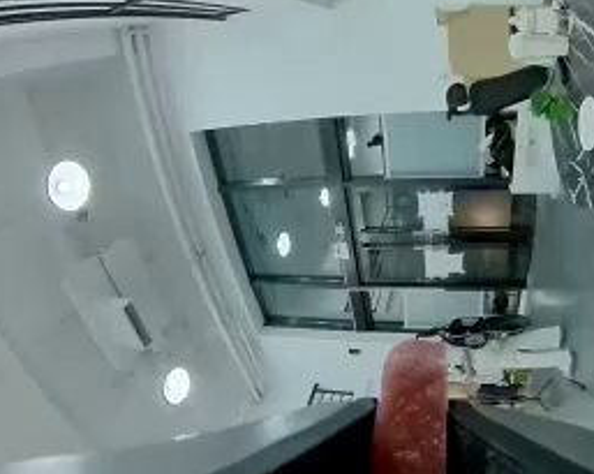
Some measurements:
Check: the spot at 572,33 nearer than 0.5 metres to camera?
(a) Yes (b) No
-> b
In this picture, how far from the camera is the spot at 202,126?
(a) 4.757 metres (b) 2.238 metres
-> a
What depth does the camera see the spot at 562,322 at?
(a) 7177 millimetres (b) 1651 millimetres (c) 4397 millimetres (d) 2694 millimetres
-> d
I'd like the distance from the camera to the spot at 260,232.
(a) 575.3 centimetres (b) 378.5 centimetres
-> a
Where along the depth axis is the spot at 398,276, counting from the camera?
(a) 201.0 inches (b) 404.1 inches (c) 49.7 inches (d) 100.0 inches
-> a
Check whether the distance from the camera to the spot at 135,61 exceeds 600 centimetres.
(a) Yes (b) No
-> b
